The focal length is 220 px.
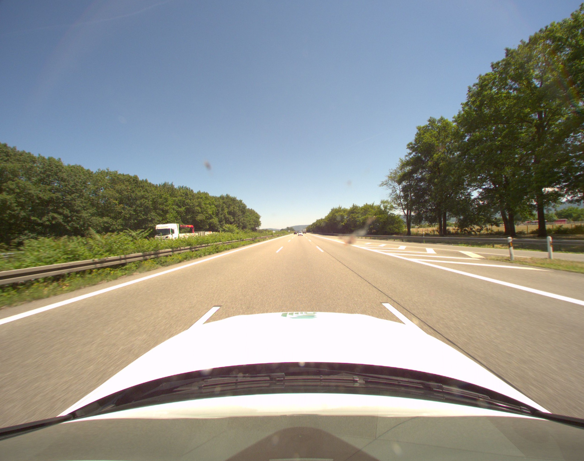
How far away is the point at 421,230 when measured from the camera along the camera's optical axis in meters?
52.1

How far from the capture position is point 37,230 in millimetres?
41301

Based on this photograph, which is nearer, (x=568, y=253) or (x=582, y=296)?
(x=582, y=296)

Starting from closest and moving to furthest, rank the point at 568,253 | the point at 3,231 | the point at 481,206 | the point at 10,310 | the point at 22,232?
1. the point at 10,310
2. the point at 568,253
3. the point at 481,206
4. the point at 3,231
5. the point at 22,232

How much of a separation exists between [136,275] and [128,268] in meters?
1.34

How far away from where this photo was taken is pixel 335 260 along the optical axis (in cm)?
1118

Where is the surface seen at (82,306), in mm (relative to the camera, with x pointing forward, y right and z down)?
(4616, -4522, 1617)

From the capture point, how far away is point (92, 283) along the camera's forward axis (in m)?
6.89

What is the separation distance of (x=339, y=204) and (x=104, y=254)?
7393 centimetres

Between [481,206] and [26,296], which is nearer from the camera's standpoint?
[26,296]

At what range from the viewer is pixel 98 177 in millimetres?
48350

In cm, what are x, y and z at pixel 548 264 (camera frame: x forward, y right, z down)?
(854, 985, 136)

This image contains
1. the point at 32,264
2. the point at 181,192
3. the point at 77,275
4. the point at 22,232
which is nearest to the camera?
the point at 32,264

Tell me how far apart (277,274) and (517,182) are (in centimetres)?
2719

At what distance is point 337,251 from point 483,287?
35.5ft

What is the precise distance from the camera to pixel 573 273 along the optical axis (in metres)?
7.04

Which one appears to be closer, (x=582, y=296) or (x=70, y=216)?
(x=582, y=296)

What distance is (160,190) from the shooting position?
57.9 m

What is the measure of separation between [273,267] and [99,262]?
615 cm

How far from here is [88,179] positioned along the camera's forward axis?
157ft

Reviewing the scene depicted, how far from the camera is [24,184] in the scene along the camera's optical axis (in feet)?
116

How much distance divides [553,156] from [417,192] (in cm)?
1808

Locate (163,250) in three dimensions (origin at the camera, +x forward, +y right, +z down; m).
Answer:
(10.95, -6.66, 1.04)
